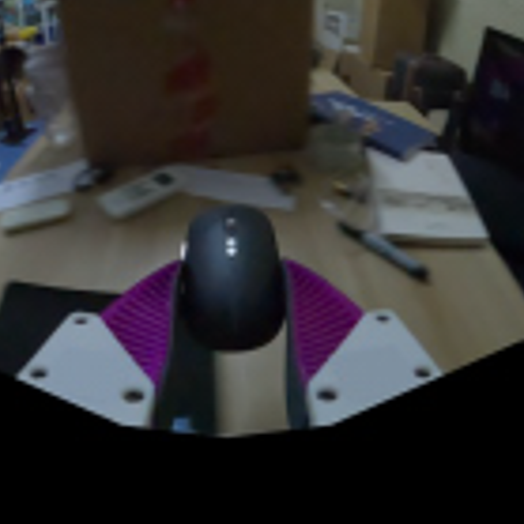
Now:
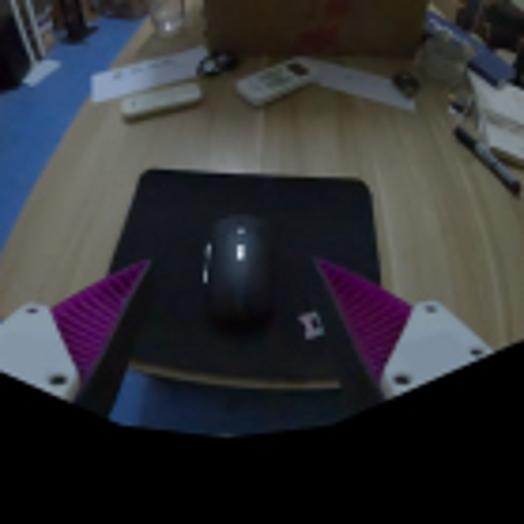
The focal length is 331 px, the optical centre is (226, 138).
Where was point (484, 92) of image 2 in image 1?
[385, 170]
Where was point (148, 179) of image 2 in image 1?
[12, 290]
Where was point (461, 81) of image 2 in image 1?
[358, 163]
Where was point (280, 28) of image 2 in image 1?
[150, 137]
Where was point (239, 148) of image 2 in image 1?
[91, 264]
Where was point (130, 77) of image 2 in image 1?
[17, 190]
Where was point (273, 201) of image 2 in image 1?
hidden
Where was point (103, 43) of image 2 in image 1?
hidden
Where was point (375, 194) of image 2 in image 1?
hidden
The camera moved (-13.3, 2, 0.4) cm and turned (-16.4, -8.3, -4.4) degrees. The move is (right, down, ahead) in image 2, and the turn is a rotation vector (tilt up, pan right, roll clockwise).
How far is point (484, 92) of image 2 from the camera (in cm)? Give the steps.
In image 1: (385, 170)
Lens distortion: too large to triangulate
Estimated depth ≈ 45.5 cm
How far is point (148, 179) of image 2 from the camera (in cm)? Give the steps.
In image 1: (12, 290)
Lens distortion: too large to triangulate
Estimated depth ≈ 36.7 cm
